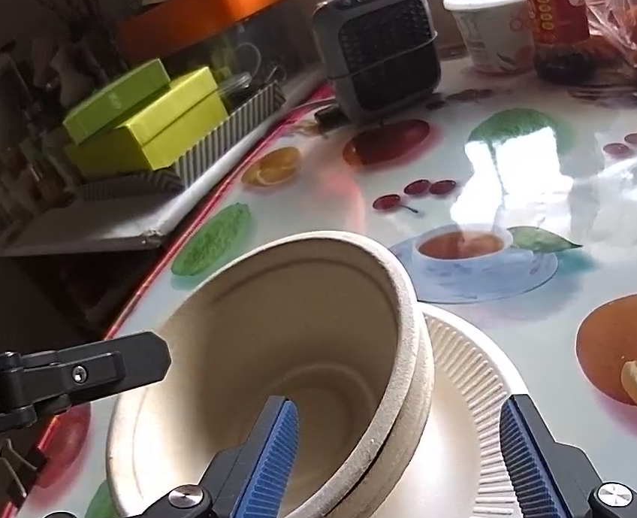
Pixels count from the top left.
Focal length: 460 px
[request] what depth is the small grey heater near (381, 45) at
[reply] Approximately 40.3 centimetres
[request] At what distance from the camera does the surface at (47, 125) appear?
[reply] Approximately 86.5 centimetres
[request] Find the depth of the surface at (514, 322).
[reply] Approximately 20.8 centimetres
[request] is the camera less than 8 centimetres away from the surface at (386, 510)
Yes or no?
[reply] No
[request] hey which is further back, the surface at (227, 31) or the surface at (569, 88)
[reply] The surface at (227, 31)
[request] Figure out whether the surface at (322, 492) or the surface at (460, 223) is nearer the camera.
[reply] The surface at (322, 492)
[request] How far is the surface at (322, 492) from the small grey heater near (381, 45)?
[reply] Approximately 40.2 centimetres
